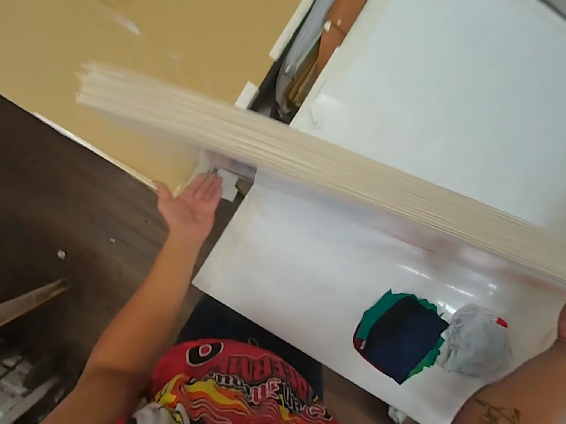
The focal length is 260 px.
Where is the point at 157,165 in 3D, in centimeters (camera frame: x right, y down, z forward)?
(-40.9, -15.3, 83.6)

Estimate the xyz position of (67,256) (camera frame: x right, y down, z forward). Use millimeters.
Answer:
(-1106, 230, 1315)

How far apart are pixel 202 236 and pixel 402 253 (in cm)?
41.1

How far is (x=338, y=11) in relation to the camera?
0.559 m

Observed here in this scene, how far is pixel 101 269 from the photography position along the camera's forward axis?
1424 millimetres

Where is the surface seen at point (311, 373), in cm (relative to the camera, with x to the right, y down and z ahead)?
(6.9, 38.4, 61.0)

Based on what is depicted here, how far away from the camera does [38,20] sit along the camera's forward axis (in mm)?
632

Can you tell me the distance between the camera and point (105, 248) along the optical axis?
1.416m

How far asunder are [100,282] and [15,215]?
1.675 feet

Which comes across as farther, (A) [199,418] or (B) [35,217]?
(B) [35,217]

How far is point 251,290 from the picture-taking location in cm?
53.6

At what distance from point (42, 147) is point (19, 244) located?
1.515 ft

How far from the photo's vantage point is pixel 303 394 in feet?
1.243

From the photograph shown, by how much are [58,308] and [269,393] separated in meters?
1.601

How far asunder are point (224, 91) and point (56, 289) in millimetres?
1271

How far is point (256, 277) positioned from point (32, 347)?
1.503 m

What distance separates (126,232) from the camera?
1.467 meters

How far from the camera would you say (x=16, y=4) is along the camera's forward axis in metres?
0.605

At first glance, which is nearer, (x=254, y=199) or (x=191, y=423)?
(x=191, y=423)

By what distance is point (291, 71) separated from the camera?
0.575 metres

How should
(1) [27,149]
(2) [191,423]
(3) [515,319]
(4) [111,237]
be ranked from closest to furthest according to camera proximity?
(2) [191,423] → (3) [515,319] → (1) [27,149] → (4) [111,237]

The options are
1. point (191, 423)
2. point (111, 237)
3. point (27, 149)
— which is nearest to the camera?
point (191, 423)
